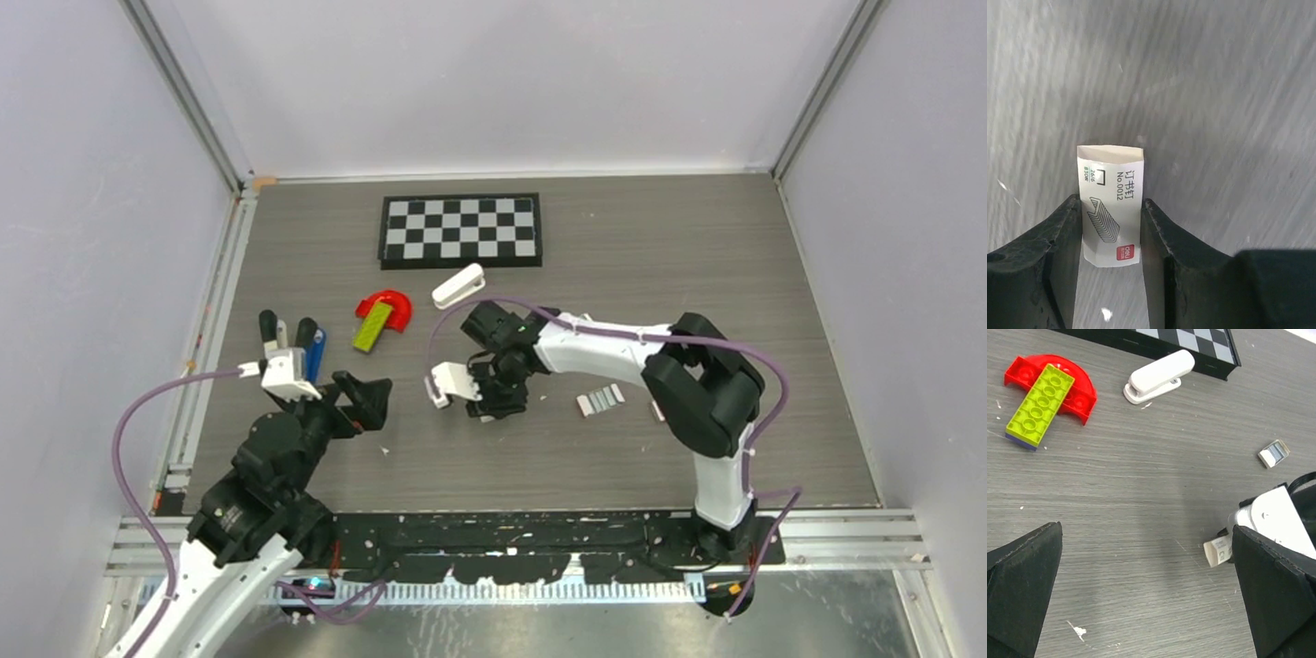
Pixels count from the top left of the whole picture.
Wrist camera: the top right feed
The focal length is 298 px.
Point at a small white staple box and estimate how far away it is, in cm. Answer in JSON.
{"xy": [1110, 171], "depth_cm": 12.1}
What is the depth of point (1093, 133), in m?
0.136
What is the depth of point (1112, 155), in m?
0.124
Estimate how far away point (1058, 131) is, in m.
0.135
